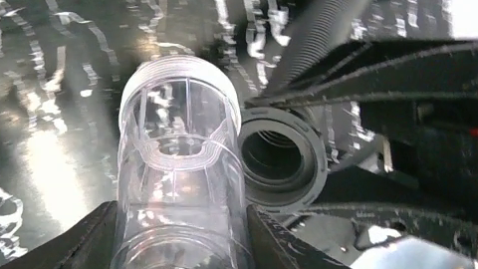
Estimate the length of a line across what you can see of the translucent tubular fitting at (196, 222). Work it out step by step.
True span ≈ 4.1 cm
Endpoints: (118, 218), (245, 226)
Span in the image = √((245 − 118)² + (226 − 218)²) = 127 px
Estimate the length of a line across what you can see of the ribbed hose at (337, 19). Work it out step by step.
True span ≈ 4.1 cm
Endpoints: (314, 0), (350, 30)
Span in the image = √((350 − 314)² + (30 − 0)²) = 47 px
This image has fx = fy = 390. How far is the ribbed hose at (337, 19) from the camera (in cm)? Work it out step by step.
Depth = focal length × true span ÷ span in the image = 390 × 4.1 ÷ 47 = 34.0 cm
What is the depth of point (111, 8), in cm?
31.0
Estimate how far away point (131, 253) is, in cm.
11.1
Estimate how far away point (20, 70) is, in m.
0.279
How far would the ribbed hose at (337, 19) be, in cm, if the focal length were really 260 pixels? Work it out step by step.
Depth = focal length × true span ÷ span in the image = 260 × 4.1 ÷ 47 = 22.7 cm
